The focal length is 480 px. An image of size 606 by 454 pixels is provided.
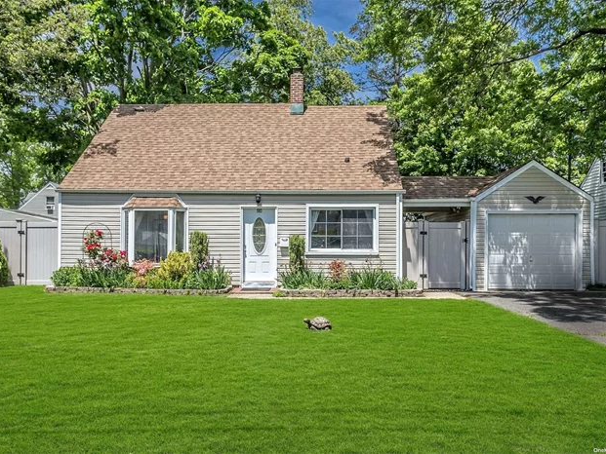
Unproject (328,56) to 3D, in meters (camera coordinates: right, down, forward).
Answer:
(1.45, -9.82, 27.56)

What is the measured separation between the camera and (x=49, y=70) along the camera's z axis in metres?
18.3

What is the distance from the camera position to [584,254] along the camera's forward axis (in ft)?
45.6

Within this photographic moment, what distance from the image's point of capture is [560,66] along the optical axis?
44.5 feet

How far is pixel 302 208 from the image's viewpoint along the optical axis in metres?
13.7

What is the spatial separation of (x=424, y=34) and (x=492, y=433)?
12.5 metres

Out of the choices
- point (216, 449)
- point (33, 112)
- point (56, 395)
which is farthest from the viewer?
point (33, 112)

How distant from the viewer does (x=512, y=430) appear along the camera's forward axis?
3.94m

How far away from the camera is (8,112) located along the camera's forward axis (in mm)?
18860

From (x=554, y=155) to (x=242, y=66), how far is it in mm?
16159

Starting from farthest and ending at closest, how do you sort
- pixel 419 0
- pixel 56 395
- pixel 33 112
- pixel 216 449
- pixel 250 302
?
pixel 33 112
pixel 419 0
pixel 250 302
pixel 56 395
pixel 216 449

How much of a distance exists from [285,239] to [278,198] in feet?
3.92

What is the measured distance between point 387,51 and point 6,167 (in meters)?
46.9

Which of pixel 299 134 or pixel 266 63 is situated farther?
pixel 266 63

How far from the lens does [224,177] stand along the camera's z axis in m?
14.0

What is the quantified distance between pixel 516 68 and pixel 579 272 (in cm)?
615

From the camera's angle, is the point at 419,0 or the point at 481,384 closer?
the point at 481,384

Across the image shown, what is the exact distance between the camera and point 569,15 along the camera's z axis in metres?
12.5

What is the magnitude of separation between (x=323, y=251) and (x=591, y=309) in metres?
6.53

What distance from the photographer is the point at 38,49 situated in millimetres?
16137

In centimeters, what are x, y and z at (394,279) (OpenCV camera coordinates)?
(243, 138, 1272)

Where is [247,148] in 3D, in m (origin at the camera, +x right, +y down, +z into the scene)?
(-1.77, -2.50, 15.13)
